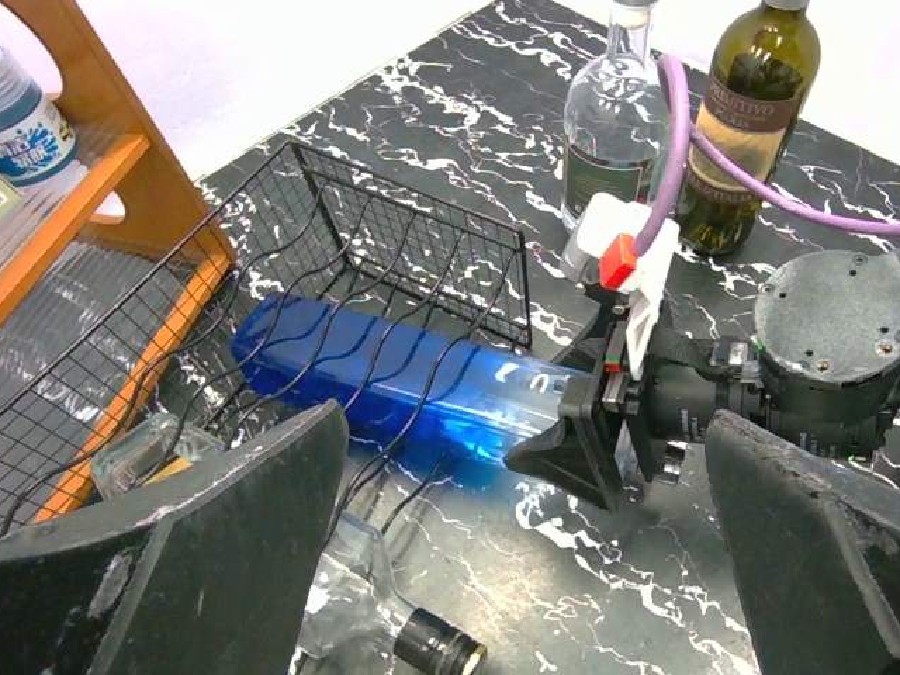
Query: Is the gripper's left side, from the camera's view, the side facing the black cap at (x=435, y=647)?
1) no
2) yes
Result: 2
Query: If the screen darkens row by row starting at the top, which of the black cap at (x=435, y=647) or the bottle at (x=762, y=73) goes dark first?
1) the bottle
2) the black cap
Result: 1
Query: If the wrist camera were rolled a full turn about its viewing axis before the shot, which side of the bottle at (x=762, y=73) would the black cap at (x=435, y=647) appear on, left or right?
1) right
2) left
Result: 2
